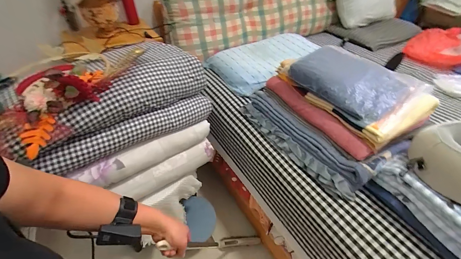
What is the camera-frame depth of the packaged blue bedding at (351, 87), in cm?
82.7
